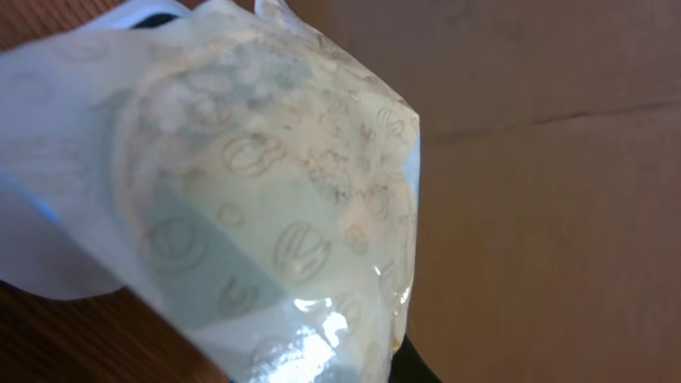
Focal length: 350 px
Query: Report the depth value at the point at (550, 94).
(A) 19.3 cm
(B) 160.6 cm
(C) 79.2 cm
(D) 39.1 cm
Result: A
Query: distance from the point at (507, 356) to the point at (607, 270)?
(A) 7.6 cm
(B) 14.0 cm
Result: B
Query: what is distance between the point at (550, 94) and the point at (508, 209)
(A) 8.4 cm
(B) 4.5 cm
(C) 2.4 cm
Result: A
